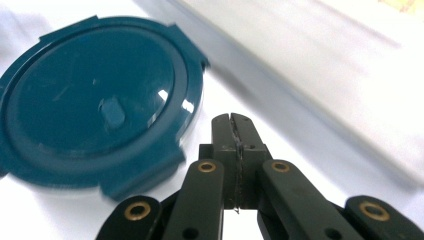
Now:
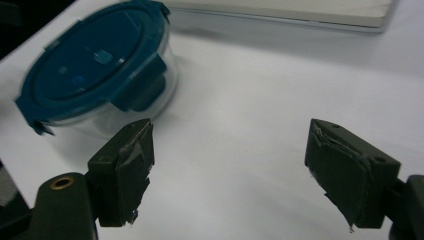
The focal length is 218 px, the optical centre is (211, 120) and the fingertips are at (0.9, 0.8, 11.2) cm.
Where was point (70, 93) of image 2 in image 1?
[56, 150]
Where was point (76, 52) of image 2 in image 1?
[79, 77]
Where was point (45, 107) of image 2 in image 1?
[16, 149]
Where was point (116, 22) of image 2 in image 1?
[141, 53]
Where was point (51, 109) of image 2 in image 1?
[24, 159]
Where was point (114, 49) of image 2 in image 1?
[130, 106]
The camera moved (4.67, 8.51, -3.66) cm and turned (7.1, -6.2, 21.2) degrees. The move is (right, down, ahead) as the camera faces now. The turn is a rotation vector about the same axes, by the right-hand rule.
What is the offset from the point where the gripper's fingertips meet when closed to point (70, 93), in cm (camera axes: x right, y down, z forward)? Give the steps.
In image 1: (56, 150)
Lens distortion: small
With the camera's turn undone = (56, 150) rotated by (-7.1, 6.2, -21.2) degrees = (109, 224)
Disparity in y = 224 - 93 = 131 px
Pixels from centre = 224 - 120 = 104 px
Depth = (focal length × move down - pixels from centre × move ahead) / disparity = (218 × 8.51 - 104 × (-3.66)) / 131 = (1855.18 - (-380.64)) / 131 = 2235.82 / 131 = 17.1 cm
Right of the camera ≈ -11.2 cm
Down from the camera ≈ -2.2 cm
From the fingertips = (right, down, depth) - fingertips = (-11.2, -2.2, 17.1) - (0.9, 0.8, 11.2) = (-12.1, -3.0, 5.9) cm
If I closed now, would that point be between the fingertips? no
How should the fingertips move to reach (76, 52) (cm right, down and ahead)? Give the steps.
In image 1: (79, 77)
Lens distortion: small
With the camera's turn undone = (79, 77) rotated by (-7.1, 6.2, -21.2) degrees = (108, 149)
Disparity in y = 149 - 52 = 97 px
Pixels from centre = 149 - 120 = 29 px
Depth = (focal length × move down - pixels from centre × move ahead) / disparity = (218 × 8.51 - 29 × (-3.66)) / 97 = (1855.18 - (-106.14)) / 97 = 1961.32 / 97 = 20.2 cm
Right of the camera = (x - centre x) × depth / focal length = (76 - 211) × 20.2 / 218 = -12.5 cm
Down from the camera = (y - centre y) × depth / focal length = (52 - 120) × 20.2 / 218 = -6.3 cm
From the fingertips = (right, down, depth) - fingertips = (-12.5, -6.3, 20.2) - (0.9, 0.8, 11.2) = (-13.4, -7.1, 9.0) cm
If I closed now, would that point be between the fingertips? no
